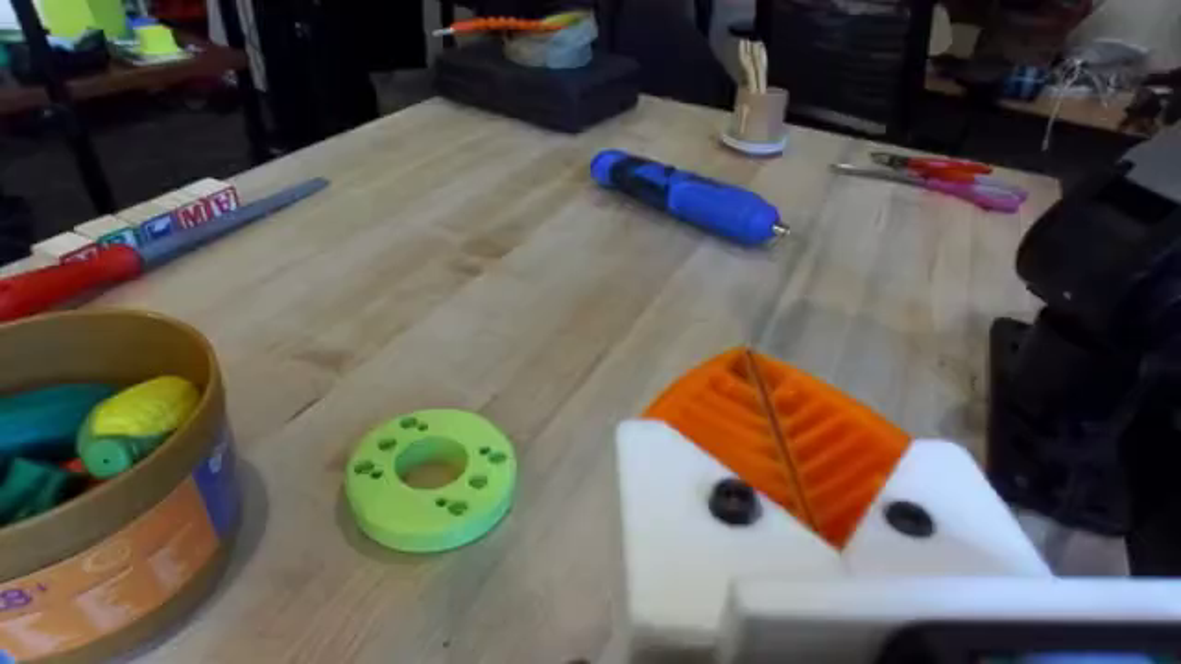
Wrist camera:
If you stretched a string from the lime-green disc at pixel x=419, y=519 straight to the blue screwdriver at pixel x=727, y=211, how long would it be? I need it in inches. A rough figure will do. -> About 16 in.
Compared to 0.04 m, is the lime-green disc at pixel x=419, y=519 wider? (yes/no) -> Yes.
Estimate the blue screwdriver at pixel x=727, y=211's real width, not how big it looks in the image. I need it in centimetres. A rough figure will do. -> About 4 cm.
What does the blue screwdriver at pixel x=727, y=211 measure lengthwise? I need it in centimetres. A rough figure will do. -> About 21 cm.
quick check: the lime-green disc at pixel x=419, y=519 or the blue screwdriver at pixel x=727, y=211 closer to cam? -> The lime-green disc.
